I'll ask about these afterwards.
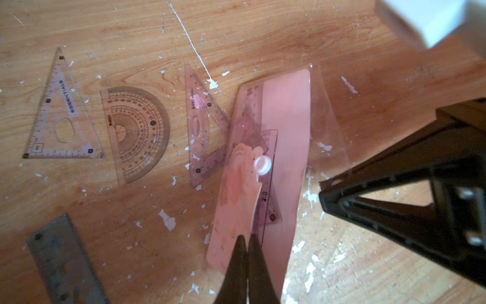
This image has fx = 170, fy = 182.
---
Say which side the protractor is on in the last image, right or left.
left
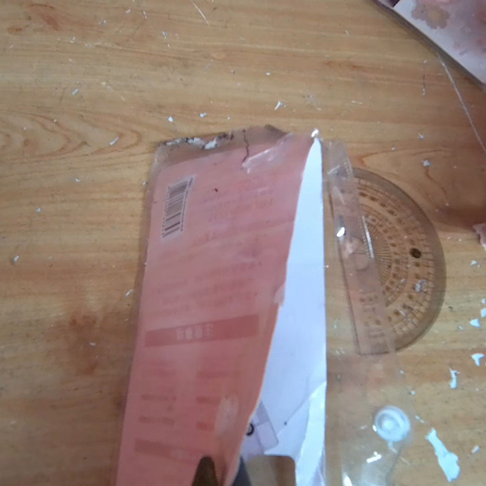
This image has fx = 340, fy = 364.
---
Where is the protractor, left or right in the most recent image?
right
